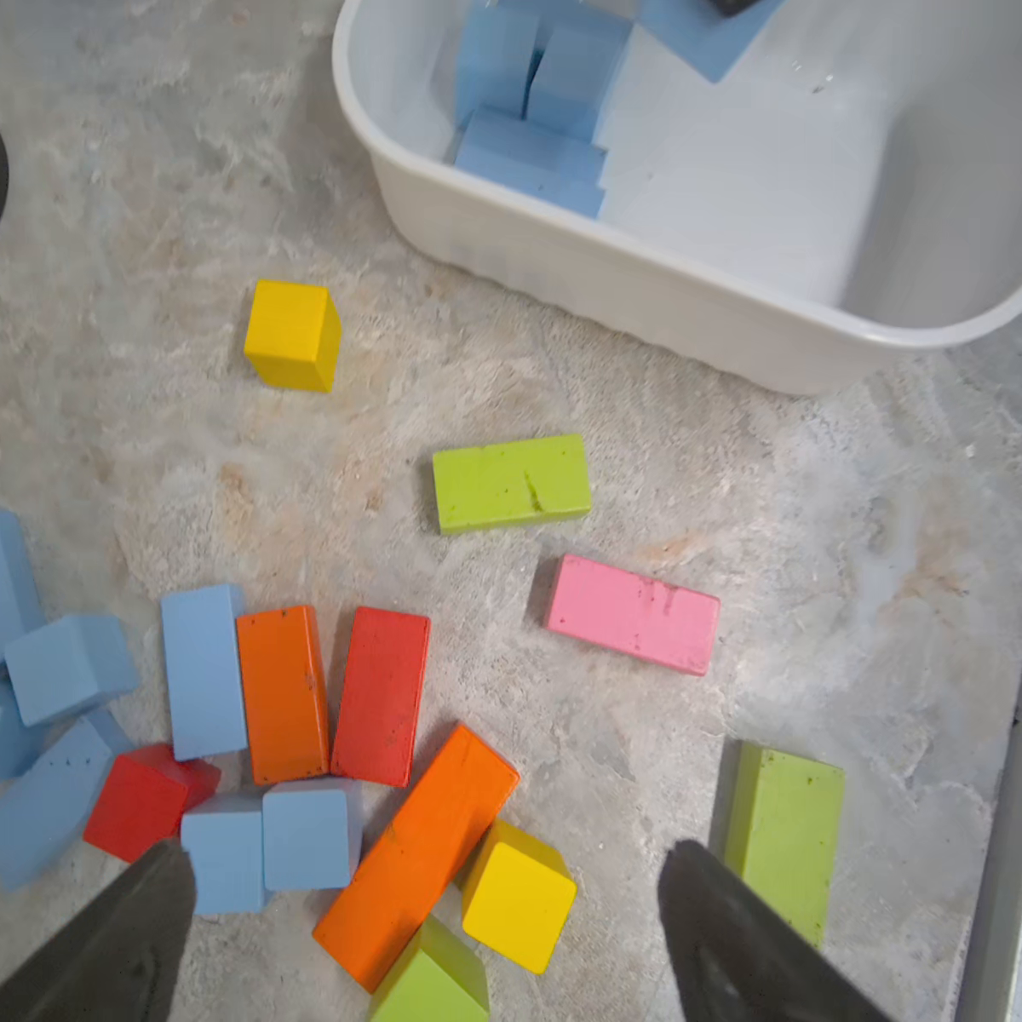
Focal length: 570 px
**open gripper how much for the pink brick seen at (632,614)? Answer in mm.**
27 mm

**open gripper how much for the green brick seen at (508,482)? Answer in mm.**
30 mm

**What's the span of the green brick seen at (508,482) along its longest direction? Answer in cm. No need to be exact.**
6 cm

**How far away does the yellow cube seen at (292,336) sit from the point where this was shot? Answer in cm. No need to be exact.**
22 cm

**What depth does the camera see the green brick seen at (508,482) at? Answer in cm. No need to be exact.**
22 cm

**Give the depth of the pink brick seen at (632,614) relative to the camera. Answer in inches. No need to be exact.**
8 in

